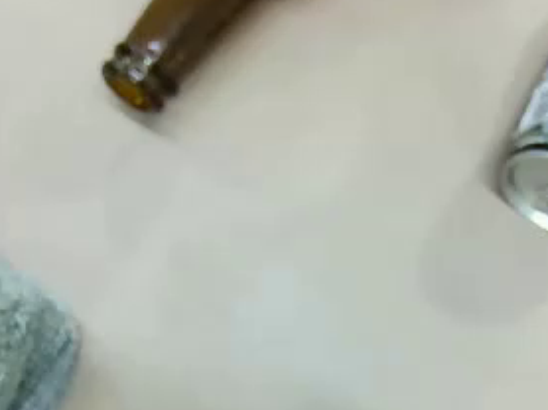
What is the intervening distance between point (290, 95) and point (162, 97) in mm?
55

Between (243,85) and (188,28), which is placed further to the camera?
(243,85)

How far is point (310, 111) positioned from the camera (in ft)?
0.89

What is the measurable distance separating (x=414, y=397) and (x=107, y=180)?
136 mm

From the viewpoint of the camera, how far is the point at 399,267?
0.26m

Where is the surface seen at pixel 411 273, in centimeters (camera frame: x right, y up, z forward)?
(5.1, -2.4, 26.2)

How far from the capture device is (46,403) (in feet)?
0.75

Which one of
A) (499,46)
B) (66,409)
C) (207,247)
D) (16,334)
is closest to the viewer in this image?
(16,334)

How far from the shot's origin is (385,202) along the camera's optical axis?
0.27 m

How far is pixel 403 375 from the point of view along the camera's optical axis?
0.25 m

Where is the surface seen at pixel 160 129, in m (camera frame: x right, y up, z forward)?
(-0.041, 0.028, 0.263)

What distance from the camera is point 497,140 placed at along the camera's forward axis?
0.28 m

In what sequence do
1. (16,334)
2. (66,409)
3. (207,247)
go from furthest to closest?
(207,247) → (66,409) → (16,334)

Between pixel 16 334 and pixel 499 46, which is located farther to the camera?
pixel 499 46

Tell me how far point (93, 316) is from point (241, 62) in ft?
0.36

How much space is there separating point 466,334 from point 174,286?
0.11 m

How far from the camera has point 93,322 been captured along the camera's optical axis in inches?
9.56

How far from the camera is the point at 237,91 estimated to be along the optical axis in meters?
0.27

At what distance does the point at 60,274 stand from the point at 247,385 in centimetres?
7.7

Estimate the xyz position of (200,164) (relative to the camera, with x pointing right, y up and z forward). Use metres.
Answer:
(-0.027, 0.015, 0.262)

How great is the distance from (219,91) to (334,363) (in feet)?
0.36

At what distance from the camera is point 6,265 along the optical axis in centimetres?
24.2
